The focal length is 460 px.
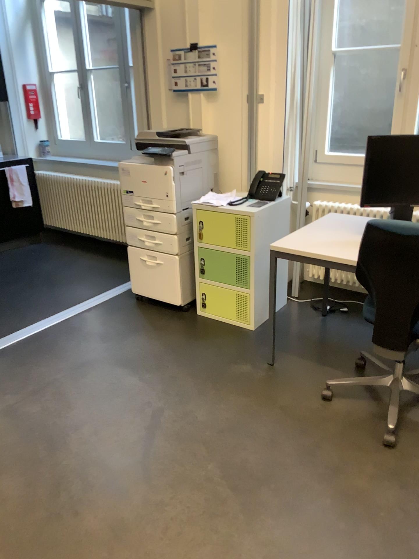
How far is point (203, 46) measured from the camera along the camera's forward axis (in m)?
3.29

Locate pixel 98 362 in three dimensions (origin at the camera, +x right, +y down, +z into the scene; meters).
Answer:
(-0.66, 0.53, 2.77)

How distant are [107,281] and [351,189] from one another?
210cm

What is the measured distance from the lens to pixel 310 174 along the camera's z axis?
11.9ft

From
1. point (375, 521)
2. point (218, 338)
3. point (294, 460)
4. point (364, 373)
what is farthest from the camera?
point (218, 338)

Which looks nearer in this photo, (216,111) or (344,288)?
(216,111)

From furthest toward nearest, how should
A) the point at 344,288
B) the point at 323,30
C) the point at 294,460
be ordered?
the point at 344,288 → the point at 323,30 → the point at 294,460

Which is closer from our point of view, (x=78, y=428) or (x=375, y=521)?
(x=375, y=521)

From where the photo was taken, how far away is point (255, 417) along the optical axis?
2256mm

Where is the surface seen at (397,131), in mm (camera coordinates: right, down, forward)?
(1282, -967, 3146)

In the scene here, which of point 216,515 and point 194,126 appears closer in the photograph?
point 216,515

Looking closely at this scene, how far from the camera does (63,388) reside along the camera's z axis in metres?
2.51

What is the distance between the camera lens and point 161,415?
90.4 inches

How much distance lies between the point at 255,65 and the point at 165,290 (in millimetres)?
1657

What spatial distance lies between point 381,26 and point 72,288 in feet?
9.74

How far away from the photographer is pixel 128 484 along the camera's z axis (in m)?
1.88

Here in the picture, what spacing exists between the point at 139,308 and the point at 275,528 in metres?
2.05

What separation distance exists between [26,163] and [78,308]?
2120mm

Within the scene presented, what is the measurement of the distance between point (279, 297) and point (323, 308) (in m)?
0.35

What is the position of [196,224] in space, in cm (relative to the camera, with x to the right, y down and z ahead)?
(-8, -33, 315)

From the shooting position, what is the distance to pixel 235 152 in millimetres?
3342

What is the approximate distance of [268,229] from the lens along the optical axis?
2955 millimetres

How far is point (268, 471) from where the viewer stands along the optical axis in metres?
1.92
